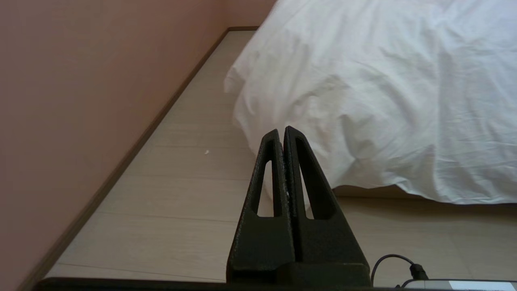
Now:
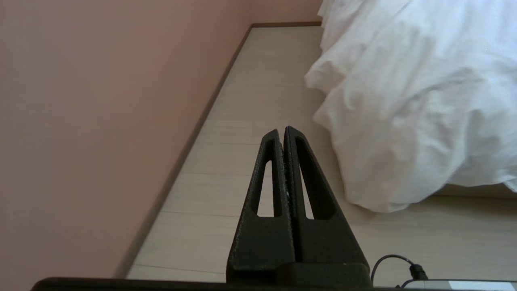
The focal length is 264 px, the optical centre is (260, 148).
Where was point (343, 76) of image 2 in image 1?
[244, 82]
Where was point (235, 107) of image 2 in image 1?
[191, 110]
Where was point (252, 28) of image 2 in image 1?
[228, 31]
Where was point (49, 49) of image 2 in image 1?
out of view
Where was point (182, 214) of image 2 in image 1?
[114, 214]
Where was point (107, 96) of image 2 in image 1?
[19, 103]
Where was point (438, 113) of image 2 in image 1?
[315, 118]
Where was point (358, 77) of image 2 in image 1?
[255, 83]
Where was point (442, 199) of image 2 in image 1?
[364, 201]
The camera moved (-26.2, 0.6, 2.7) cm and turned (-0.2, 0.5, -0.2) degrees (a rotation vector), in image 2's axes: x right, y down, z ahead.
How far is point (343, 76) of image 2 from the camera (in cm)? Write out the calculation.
Same point in image 1: (244, 82)
Lens distortion: small
With the camera's turn undone = (244, 82) rotated by (0.2, -0.5, 0.2) degrees = (242, 81)
Shift in x = 242 - 343 = -101 px
Pixels from centre = 242 - 260 = -18 px
Depth = (focal length * move right - pixels from centre * move ahead) / shift = (264 * (-26.2) - (-18) * 2.7) / (-101) = (-6916.8 - (-48.6)) / (-101) = -6868.2 / (-101) = 68.0 cm
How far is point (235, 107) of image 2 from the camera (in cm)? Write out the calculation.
Same point in image 1: (191, 110)
Lens distortion: small
With the camera's turn undone = (191, 110) rotated by (0.2, -0.5, 0.2) degrees = (189, 109)
Shift in x = 189 - 235 = -46 px
Pixels from centre = 189 - 260 = -71 px
Depth = (focal length * move right - pixels from centre * move ahead) / shift = (264 * (-26.2) - (-71) * 2.7) / (-46) = (-6916.8 - (-191.7)) / (-46) = -6725.1 / (-46) = 146.2 cm
